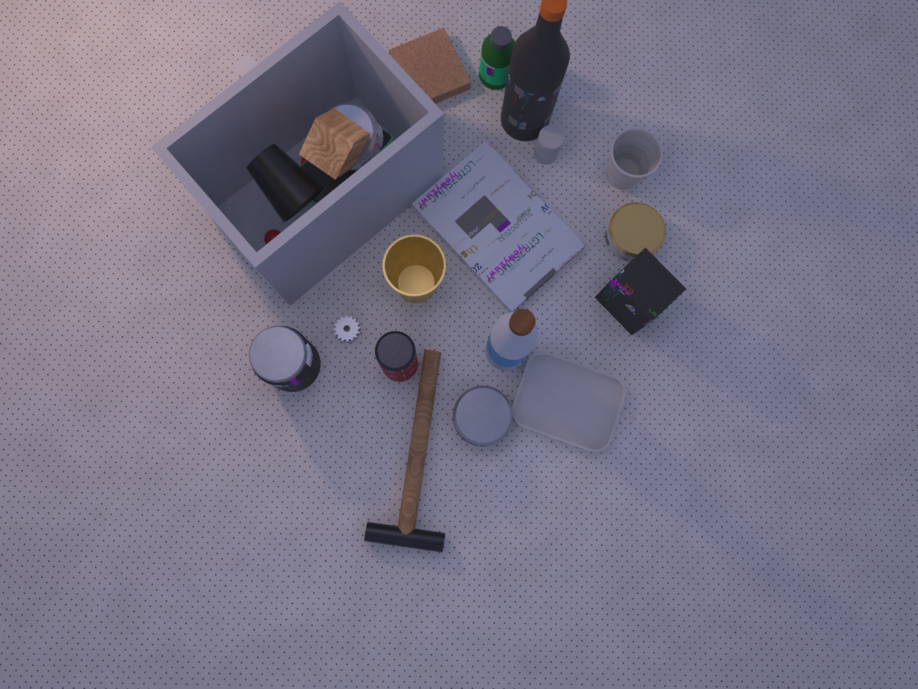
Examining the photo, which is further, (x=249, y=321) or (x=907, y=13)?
(x=907, y=13)

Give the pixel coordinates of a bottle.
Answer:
(512,339)

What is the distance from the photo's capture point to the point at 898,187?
1182mm

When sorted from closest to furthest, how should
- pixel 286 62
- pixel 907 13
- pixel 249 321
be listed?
pixel 286 62
pixel 249 321
pixel 907 13

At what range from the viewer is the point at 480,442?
1.067 metres

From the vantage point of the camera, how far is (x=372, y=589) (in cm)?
106.5

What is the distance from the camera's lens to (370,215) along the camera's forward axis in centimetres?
105.7

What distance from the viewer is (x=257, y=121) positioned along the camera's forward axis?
3.371 feet

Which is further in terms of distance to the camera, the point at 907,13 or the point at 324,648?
the point at 907,13

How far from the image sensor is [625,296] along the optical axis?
1.035 metres

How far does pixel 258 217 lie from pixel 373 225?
0.183m

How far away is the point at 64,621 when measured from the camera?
104.7cm

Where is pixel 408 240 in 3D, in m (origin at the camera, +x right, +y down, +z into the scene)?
(-0.070, -0.143, 1.046)

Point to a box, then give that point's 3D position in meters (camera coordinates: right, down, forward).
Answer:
[433,65], at (-0.039, -0.428, 1.168)

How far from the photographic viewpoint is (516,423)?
1101 mm

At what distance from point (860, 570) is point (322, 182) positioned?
0.938m

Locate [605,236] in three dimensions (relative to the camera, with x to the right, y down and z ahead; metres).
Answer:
(0.221, -0.163, 1.148)

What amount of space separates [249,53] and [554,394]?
0.707 m

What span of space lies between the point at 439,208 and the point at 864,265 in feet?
2.139
